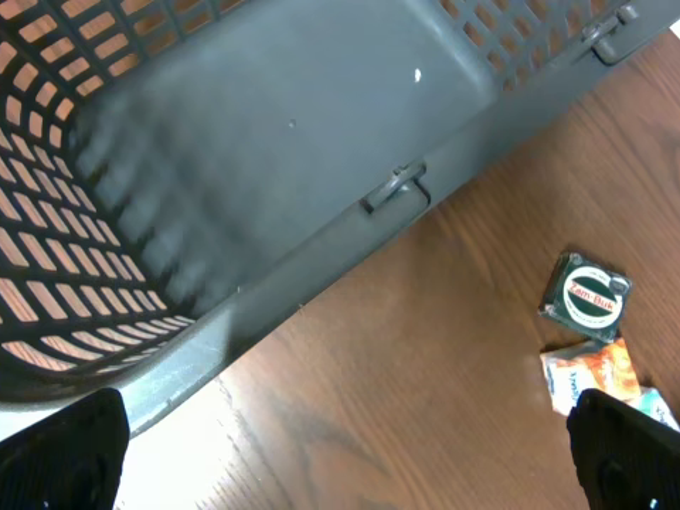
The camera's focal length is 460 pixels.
If I'm looking through this camera, how far away is the surface at (x=122, y=248)?
1. 40 centimeters 2. 81 centimeters 3. 57 centimeters
-> 1. 40 centimeters
How far apart, point to point, are the surface at (x=585, y=218) and the surface at (x=391, y=364)?
1. 14 centimeters 2. 41 centimeters 3. 24 centimeters 4. 8 centimeters
-> 3. 24 centimeters
How far is the surface at (x=554, y=220) located from the surface at (x=643, y=449)?
1. 41 centimeters 2. 72 centimeters
-> 1. 41 centimeters
the surface at (x=391, y=364) vs the surface at (x=643, y=449), which is further away
1. the surface at (x=643, y=449) 2. the surface at (x=391, y=364)
-> 2. the surface at (x=391, y=364)
Please tell me the depth of the surface at (x=500, y=227) as seen from the camera.
1. 44 centimeters 2. 29 centimeters 3. 68 centimeters
-> 1. 44 centimeters
Estimate how far from the lens the surface at (x=489, y=346) is.
1. 185 centimeters 2. 388 centimeters 3. 42 centimeters 4. 88 centimeters
-> 3. 42 centimeters
The surface at (x=122, y=248) and the surface at (x=489, y=346): distance?
1. 34 centimeters 2. 58 centimeters 3. 98 centimeters
-> 1. 34 centimeters
How far into the scene is the surface at (x=554, y=220), counting from the camera?
1. 44 centimeters 2. 27 centimeters 3. 121 centimeters 4. 73 centimeters
-> 1. 44 centimeters
